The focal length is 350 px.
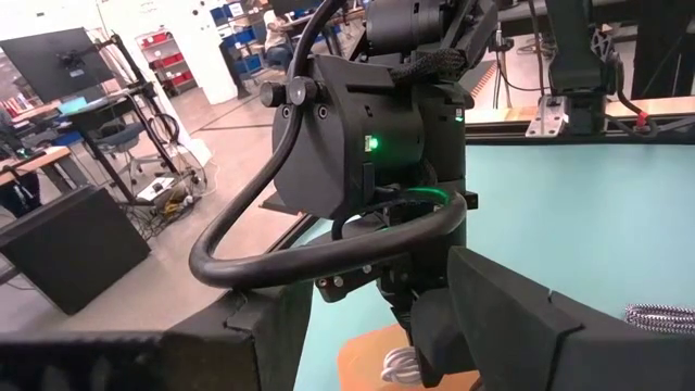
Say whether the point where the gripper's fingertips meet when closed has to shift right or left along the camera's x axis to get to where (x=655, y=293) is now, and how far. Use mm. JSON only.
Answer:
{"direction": "right", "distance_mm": 333}

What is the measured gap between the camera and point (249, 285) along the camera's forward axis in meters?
0.08

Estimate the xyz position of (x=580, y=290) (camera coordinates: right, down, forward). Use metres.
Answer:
(0.273, 0.109, 0.415)

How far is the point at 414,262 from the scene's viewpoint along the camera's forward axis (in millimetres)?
219

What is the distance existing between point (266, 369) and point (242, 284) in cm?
2.2

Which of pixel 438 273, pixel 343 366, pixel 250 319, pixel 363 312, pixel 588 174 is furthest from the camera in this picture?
pixel 588 174

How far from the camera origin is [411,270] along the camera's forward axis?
221 mm

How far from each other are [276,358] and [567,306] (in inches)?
2.27

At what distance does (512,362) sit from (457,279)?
0.03m

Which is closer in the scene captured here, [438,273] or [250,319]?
[250,319]

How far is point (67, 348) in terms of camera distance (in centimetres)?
3.5

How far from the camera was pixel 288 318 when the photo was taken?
7.9cm

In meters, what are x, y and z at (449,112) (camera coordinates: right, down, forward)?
(0.055, -0.049, 0.198)

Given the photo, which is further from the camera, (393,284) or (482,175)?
(482,175)

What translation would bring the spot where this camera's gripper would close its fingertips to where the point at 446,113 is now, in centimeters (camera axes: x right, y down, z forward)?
(4.4, -6.7, 8.8)

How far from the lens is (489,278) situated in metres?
0.08

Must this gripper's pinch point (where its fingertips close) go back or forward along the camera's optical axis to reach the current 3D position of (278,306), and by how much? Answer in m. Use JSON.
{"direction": "back", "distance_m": 0.036}

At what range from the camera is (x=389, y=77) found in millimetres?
176

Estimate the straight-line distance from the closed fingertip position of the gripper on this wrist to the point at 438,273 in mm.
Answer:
125

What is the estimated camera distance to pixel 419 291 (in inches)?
8.79

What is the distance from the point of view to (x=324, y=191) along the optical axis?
16.6 centimetres

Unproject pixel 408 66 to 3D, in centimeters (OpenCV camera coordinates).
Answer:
(2.9, -6.7, 17.7)

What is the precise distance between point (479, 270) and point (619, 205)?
0.58m

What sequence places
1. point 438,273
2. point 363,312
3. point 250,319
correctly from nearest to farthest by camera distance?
point 250,319 → point 438,273 → point 363,312

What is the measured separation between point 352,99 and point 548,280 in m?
0.40

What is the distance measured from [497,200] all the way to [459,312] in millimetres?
560

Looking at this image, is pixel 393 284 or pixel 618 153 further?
pixel 618 153
